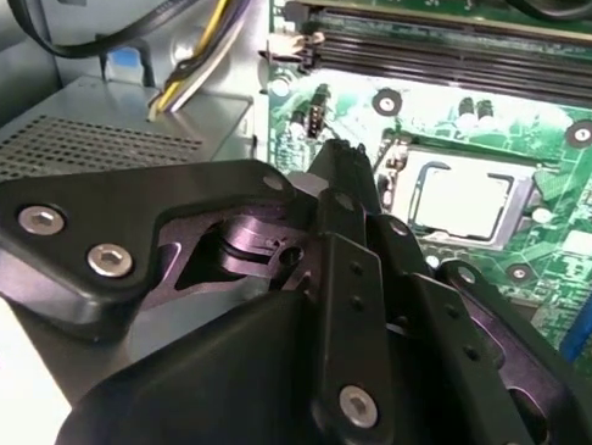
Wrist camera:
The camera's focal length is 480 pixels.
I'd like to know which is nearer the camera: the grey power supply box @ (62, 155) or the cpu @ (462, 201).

the grey power supply box

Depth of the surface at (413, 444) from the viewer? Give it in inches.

2.8 inches

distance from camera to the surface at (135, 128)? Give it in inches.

7.6 inches

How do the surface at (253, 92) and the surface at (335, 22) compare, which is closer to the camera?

the surface at (335, 22)

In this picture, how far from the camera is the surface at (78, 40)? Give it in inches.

8.6 inches

